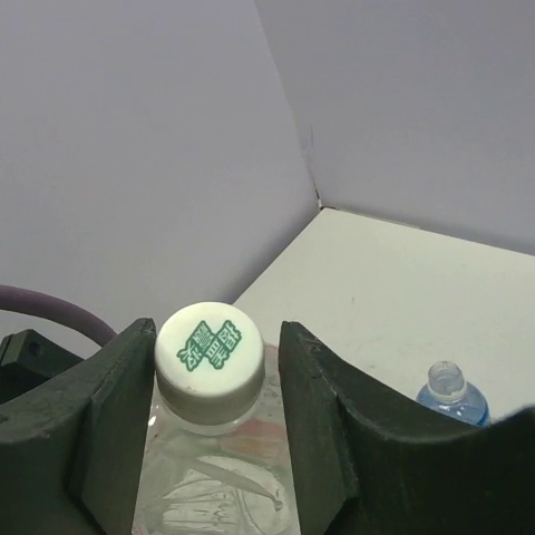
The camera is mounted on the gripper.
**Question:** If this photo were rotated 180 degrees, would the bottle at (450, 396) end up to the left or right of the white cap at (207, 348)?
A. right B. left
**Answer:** B

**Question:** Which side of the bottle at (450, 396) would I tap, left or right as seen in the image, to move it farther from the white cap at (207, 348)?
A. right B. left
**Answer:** B

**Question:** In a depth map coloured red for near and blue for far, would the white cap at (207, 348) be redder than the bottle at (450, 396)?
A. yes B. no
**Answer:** A

